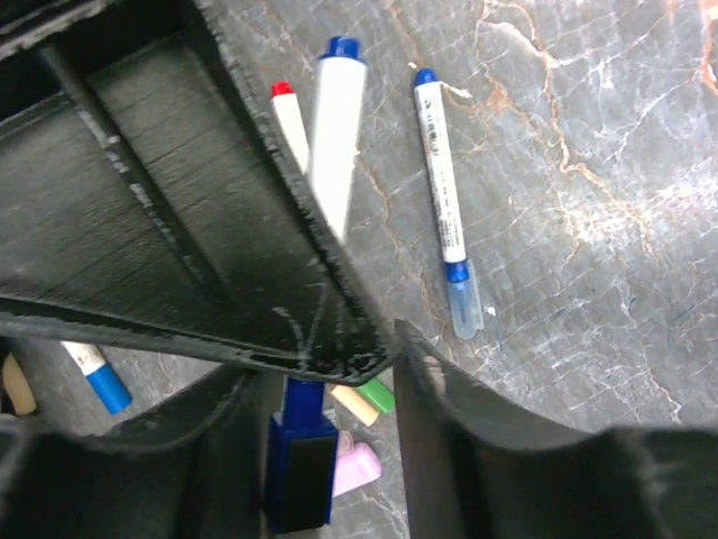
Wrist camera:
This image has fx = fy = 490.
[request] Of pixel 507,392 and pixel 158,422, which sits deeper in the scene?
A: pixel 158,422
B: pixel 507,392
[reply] B
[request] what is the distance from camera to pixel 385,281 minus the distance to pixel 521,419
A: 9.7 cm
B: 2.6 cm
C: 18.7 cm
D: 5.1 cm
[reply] C
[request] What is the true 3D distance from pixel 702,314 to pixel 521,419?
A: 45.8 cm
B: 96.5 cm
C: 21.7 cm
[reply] C
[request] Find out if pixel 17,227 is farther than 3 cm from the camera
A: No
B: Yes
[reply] B
